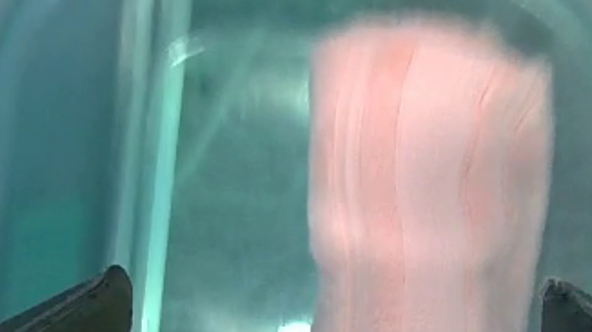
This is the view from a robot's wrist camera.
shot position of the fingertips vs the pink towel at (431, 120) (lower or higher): Lower.
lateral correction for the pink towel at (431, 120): 2.9 cm to the right.
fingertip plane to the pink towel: 10.7 cm.
